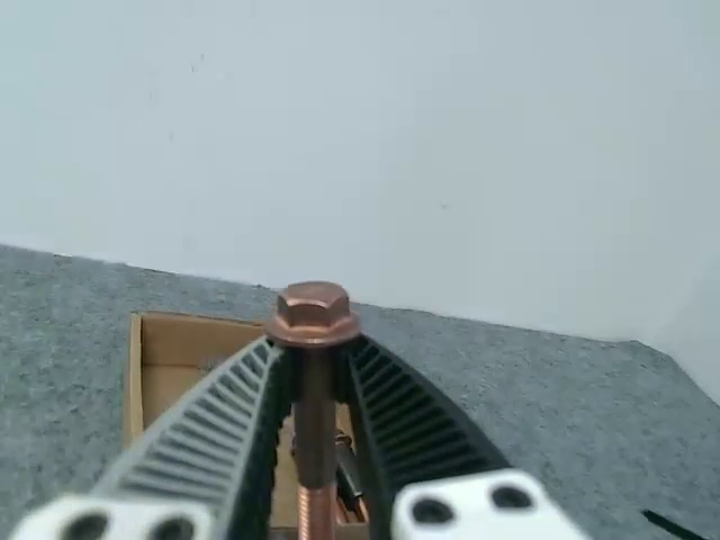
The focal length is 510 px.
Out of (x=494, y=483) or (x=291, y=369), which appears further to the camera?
(x=291, y=369)

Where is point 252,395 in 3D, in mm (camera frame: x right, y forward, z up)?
(-19, 101, -25)

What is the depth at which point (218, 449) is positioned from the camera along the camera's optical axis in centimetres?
8.6

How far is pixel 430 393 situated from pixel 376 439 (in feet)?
0.047

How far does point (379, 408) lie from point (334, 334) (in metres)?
0.027

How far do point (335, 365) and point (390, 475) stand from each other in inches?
1.57

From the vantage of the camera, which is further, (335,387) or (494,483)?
(335,387)

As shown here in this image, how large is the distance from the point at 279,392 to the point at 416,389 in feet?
0.101

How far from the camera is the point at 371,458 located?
0.088m

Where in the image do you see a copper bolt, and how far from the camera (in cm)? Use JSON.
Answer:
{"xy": [313, 321], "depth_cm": 12.1}

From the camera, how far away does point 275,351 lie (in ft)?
0.384

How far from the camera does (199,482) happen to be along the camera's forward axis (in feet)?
0.258

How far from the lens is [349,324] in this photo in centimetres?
12.5

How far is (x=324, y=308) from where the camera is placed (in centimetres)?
12.0

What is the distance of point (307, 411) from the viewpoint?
127mm

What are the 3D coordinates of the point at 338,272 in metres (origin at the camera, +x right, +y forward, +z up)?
(-0.017, 0.681, -0.007)

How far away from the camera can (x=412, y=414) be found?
0.094m
